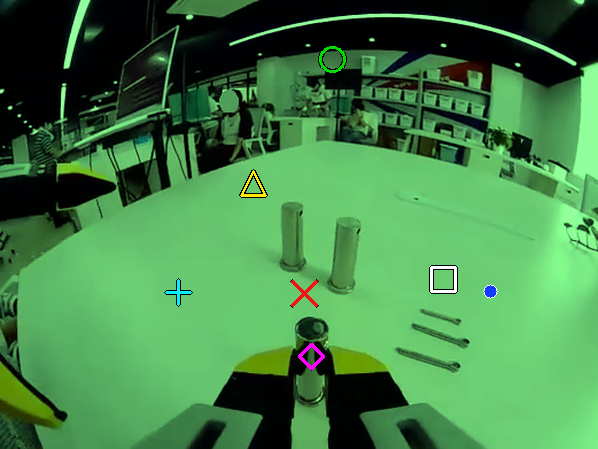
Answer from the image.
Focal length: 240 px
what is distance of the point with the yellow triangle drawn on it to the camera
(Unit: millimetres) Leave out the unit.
482
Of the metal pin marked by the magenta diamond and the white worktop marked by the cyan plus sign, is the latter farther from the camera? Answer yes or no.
yes
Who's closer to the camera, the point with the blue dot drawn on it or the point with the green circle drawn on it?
point with the blue dot drawn on it
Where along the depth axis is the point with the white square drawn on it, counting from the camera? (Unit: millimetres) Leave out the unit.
213
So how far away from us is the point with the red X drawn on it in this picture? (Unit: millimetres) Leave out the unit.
203
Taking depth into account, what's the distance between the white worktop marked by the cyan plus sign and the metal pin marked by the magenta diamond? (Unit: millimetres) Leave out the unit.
155
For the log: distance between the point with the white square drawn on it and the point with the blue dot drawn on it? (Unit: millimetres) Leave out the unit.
60
